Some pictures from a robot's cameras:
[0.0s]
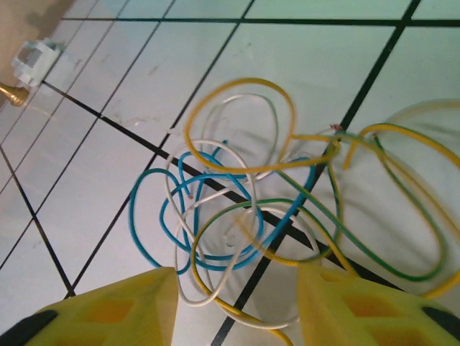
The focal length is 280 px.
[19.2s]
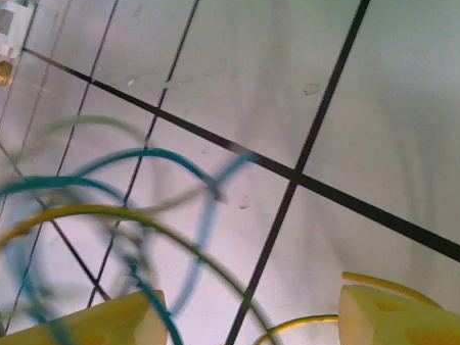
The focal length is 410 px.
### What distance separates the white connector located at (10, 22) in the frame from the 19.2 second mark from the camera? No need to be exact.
Approx. 410 millimeters

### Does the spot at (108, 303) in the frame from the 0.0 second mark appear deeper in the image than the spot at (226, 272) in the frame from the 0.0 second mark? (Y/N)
N

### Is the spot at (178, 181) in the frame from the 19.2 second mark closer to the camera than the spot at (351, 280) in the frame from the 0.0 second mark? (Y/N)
N

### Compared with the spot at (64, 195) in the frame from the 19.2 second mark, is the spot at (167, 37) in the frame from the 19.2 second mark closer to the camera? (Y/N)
Y

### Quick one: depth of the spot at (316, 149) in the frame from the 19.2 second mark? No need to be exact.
Approx. 134 millimeters

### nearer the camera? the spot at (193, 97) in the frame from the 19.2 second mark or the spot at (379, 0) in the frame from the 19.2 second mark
The spot at (379, 0) in the frame from the 19.2 second mark

